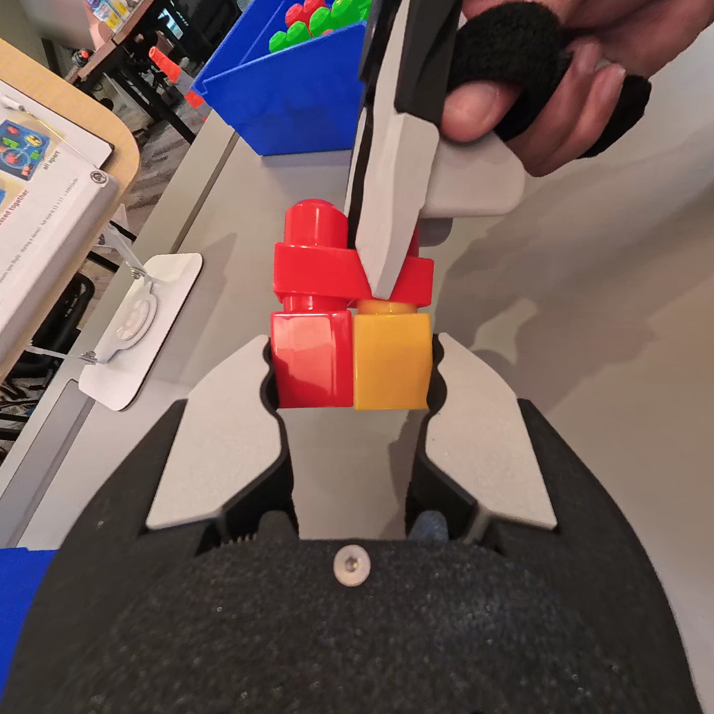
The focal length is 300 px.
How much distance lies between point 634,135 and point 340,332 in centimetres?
24.5

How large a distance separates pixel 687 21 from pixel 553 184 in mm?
97

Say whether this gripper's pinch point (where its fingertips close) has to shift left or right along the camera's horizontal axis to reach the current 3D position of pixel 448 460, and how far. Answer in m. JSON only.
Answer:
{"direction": "right", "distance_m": 0.023}

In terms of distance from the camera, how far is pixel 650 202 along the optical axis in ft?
0.58

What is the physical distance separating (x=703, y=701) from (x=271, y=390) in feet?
0.62

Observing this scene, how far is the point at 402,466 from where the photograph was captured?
0.612ft

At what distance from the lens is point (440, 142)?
0.335 feet

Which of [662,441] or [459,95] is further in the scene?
[662,441]

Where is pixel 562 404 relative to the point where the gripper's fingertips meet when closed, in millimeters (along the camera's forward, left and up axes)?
(17, -111, -35)

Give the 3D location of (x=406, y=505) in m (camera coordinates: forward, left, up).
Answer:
(0.177, -0.029, -0.088)

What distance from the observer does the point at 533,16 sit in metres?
0.09

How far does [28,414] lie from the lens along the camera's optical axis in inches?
64.26

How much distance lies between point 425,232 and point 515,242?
0.09 meters

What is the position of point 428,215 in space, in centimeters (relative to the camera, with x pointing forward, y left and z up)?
(10.6, -2.6, 5.0)

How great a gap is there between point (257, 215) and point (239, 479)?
1.289 ft

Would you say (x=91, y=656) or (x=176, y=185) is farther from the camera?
(x=176, y=185)

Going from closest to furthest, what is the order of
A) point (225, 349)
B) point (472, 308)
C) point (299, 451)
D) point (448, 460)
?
point (448, 460)
point (472, 308)
point (299, 451)
point (225, 349)

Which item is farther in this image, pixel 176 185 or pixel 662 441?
pixel 176 185

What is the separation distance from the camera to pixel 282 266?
4.50 inches

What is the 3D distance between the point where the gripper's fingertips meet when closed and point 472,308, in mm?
103

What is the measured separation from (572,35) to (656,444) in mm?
175

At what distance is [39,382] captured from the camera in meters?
1.66

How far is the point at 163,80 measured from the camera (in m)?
3.71

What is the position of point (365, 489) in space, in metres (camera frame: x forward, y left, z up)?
(0.191, -0.006, -0.085)

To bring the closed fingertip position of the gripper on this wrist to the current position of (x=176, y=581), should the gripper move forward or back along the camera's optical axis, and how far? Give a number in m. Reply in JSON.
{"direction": "back", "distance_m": 0.096}

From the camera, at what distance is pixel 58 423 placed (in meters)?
0.42

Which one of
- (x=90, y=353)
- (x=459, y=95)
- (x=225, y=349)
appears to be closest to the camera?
(x=459, y=95)
